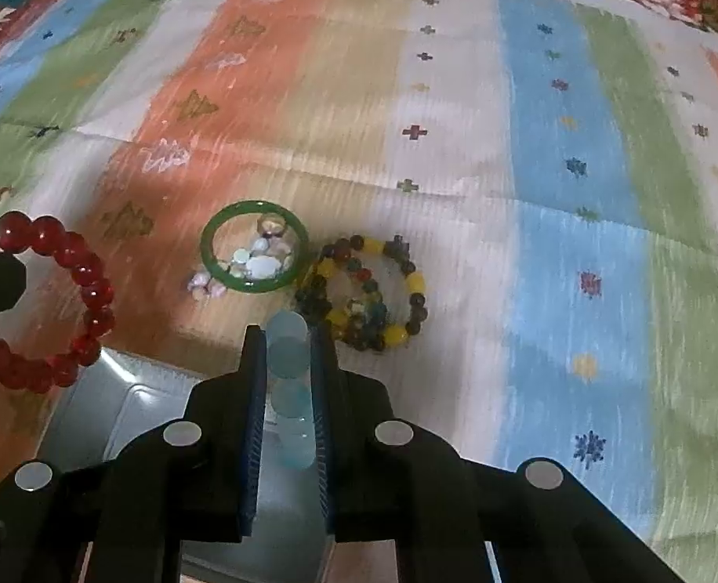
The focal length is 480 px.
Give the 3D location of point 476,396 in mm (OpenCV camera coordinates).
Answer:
(69, 62, 274)

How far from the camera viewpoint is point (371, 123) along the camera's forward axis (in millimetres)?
377

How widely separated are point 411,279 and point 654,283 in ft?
0.632

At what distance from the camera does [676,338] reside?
0.981ft

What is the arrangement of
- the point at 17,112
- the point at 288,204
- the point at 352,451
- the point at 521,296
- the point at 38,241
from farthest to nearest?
the point at 17,112 → the point at 288,204 → the point at 521,296 → the point at 38,241 → the point at 352,451

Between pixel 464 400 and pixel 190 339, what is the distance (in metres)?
0.167

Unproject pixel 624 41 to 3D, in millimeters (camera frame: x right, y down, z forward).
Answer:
(352, -299, 487)

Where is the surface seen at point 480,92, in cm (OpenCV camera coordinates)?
(11.6, -17.7, 40.6)

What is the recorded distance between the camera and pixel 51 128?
0.358 meters

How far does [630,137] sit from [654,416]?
0.264 m

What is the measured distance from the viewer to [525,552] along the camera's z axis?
2.53 inches

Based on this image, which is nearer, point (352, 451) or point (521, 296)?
point (352, 451)

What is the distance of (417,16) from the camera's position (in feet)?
1.518

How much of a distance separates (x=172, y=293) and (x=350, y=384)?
226 mm

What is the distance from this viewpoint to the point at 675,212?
1.160 ft

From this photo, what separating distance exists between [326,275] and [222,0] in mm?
379

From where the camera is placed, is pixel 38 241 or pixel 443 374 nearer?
pixel 38 241

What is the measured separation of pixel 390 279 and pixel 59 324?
218 millimetres

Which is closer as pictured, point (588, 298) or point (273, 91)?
point (588, 298)

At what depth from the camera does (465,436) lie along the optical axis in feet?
0.858

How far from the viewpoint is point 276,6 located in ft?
1.509

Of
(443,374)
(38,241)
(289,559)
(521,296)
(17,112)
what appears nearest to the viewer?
(38,241)

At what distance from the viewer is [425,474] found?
7.5 centimetres
